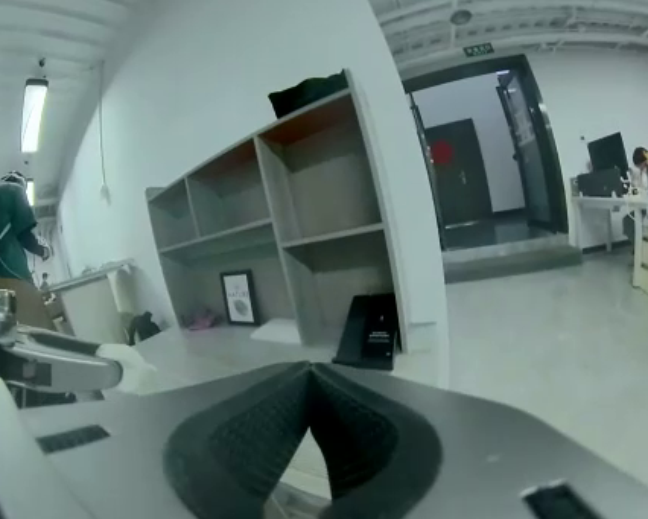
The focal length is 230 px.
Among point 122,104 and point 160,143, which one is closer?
point 160,143

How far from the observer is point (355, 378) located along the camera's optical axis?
0.310 ft

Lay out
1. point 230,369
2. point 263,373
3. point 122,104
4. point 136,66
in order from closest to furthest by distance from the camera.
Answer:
point 263,373, point 230,369, point 136,66, point 122,104

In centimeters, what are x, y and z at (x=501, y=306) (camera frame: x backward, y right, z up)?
(-175.9, 158.8, -44.2)

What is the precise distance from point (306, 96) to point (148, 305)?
1.442m

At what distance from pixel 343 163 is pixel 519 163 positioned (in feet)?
12.119

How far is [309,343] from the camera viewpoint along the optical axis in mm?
588

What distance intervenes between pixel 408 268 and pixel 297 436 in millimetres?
509

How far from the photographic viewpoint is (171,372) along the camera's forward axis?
52.4cm

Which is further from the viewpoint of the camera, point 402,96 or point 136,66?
point 136,66

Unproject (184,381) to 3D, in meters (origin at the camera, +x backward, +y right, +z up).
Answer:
(-0.481, -0.343, -0.310)

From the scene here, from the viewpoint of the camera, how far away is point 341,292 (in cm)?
64.0

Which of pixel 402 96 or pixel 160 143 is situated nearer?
pixel 402 96

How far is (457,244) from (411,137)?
3.053 meters

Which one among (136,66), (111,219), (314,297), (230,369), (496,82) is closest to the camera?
(230,369)

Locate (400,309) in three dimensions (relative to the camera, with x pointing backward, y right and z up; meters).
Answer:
(-0.455, 0.158, -0.104)

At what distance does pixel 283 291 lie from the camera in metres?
0.728

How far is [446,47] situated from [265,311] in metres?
3.156

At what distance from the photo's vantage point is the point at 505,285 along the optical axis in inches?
83.07

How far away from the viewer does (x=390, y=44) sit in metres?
1.882

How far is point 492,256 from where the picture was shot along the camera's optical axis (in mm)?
2530

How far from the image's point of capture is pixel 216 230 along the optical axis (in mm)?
718

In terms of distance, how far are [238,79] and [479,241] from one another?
3355 millimetres
